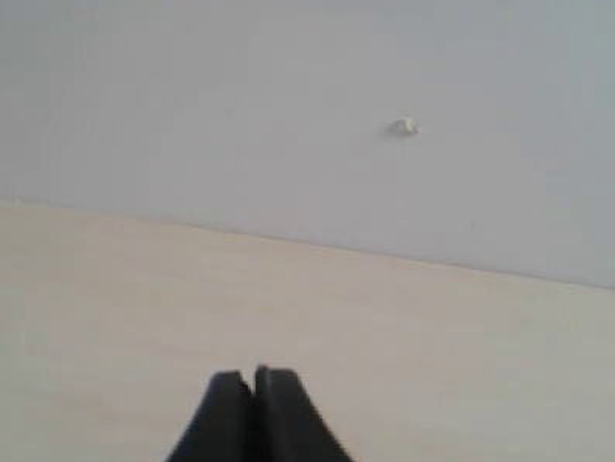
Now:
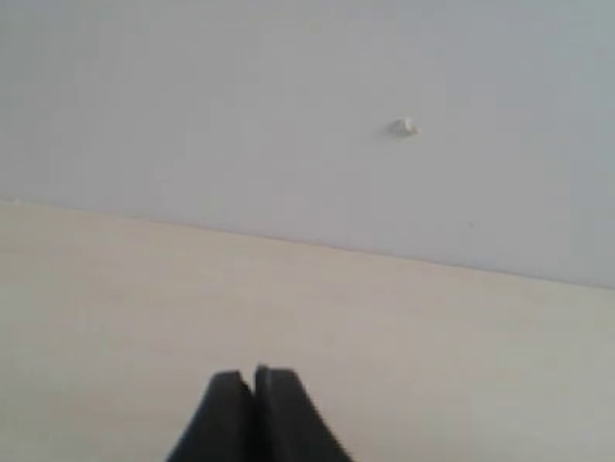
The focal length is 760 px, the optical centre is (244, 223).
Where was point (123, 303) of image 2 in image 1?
[122, 303]
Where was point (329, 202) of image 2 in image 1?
[329, 202]
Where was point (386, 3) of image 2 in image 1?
[386, 3]
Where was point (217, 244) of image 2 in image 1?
[217, 244]
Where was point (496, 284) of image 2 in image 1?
[497, 284]
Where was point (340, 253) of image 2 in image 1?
[340, 253]
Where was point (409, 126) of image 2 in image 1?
[410, 126]
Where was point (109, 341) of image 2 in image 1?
[108, 342]
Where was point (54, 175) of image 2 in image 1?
[54, 176]
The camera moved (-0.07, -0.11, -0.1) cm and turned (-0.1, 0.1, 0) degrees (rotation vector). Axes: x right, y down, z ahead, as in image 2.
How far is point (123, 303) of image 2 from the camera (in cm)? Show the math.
In image 1: (122, 303)
Lens distortion: small
Corrected for the turn = (122, 303) rotated by (0.1, -0.1, 0) degrees = (121, 302)
Shift in x = 121 - 123 = -2 px, too small to triangulate
Depth by eye ≈ 57.8 cm
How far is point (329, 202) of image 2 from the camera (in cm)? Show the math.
In image 1: (329, 202)
Lens distortion: small
Corrected for the turn = (329, 202) rotated by (0.1, -0.1, 0) degrees = (328, 201)
Shift in x = 328 - 329 = -1 px, too small to triangulate
Depth by eye ≈ 69.3 cm
